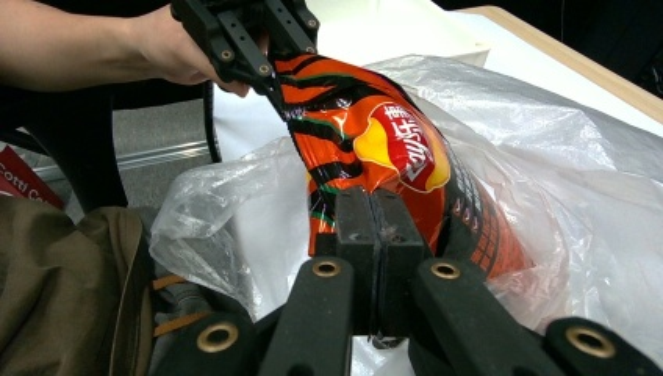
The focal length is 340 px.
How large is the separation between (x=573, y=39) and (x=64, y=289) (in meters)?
1.616

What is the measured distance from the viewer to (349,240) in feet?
0.247

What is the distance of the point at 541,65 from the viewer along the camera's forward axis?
0.498 meters

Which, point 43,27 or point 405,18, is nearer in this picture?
point 43,27

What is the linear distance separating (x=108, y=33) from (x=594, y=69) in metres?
0.657

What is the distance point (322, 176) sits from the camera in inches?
5.45

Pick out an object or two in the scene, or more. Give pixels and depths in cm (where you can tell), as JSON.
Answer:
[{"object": "brown fabric bag", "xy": [63, 289], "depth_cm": 28.0}, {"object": "snack bag", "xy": [368, 133]}]

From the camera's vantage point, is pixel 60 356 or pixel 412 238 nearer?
pixel 412 238

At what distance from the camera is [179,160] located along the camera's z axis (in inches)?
51.02

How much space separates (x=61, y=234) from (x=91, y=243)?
0.093 feet

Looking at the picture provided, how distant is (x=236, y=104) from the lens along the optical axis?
0.442 meters

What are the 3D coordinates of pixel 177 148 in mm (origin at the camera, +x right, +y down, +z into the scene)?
(-608, -157, 1343)

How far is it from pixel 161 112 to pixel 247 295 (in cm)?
146.4

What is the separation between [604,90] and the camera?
0.453 meters

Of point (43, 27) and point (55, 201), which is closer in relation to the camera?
point (43, 27)

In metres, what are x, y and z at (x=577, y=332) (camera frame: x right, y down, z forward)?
(0.040, 0.023, 0.054)

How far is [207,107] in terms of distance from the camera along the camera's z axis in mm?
427

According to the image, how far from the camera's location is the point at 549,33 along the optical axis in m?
1.321
